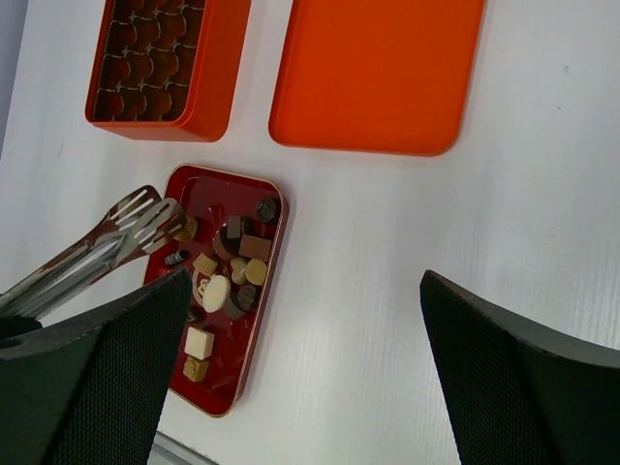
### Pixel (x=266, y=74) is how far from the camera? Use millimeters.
403 millimeters

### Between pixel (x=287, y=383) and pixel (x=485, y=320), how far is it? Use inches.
11.5 inches

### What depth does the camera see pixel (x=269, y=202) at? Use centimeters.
36.6 centimeters

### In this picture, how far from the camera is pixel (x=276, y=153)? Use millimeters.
386 millimeters

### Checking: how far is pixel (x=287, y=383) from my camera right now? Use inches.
13.9 inches

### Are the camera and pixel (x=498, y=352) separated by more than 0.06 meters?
yes

